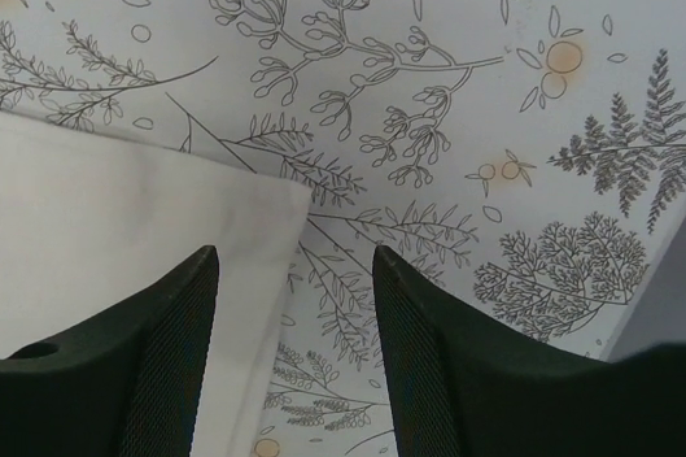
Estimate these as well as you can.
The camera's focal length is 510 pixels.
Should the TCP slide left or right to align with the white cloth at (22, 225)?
Relative to the gripper, the white cloth is on the left.
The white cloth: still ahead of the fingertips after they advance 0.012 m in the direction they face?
yes
